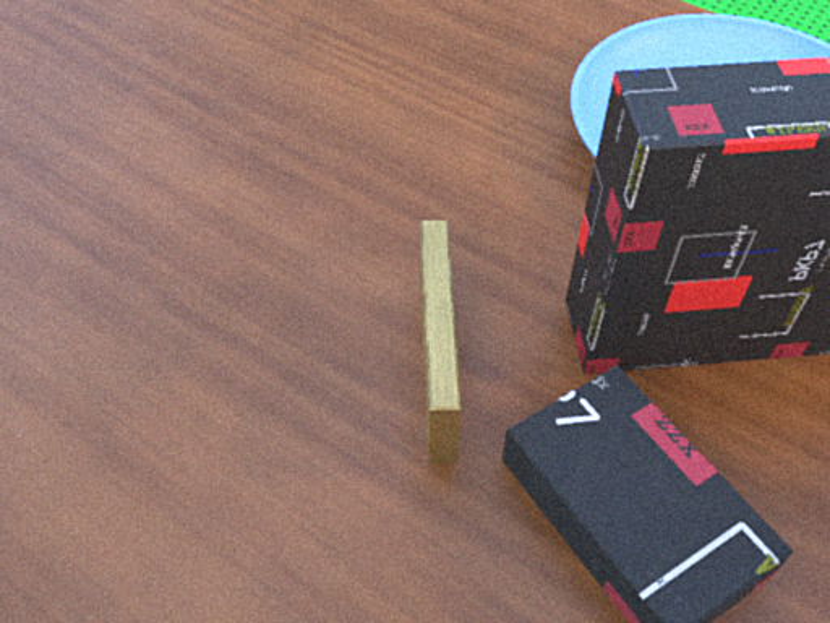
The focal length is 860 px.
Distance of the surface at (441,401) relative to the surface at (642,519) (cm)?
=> 6.7 cm
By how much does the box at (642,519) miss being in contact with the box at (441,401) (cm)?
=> 1.5 cm
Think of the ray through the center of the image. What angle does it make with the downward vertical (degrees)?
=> 38 deg
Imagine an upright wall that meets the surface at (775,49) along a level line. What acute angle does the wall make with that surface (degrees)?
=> 49 deg
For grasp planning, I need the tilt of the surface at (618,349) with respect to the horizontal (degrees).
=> 90 deg
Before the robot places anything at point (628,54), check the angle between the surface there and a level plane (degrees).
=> 41 deg
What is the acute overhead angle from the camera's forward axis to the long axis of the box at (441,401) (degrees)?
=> 2 deg
